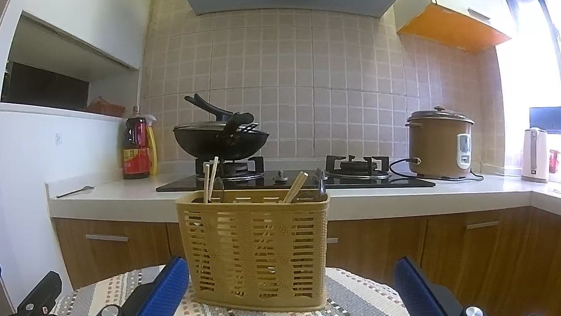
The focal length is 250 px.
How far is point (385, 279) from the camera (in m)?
0.564
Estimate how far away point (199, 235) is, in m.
0.292
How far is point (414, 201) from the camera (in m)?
0.510
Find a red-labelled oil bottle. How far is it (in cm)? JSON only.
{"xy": [135, 142], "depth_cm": 83.5}
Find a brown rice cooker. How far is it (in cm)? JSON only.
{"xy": [440, 133], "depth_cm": 76.3}
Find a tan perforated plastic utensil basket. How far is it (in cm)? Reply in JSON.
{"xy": [254, 252], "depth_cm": 28.7}
